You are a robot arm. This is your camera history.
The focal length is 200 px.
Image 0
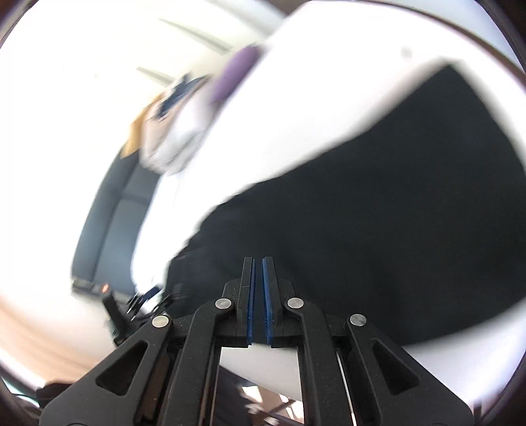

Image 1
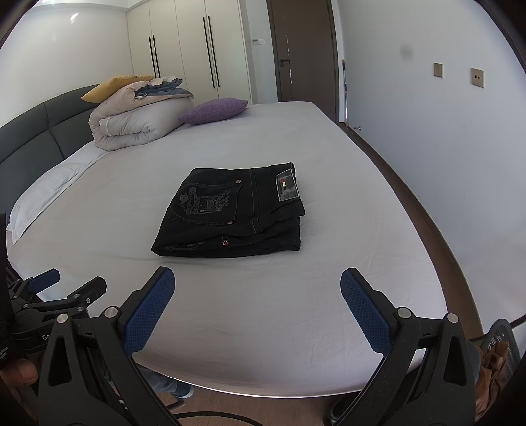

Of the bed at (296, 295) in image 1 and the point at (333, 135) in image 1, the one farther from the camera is the point at (333, 135) in image 1.
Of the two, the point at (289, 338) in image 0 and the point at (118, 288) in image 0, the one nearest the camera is the point at (289, 338) in image 0.
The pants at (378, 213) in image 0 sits 17.8 cm from the camera.
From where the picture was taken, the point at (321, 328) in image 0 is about 6.4 cm away.
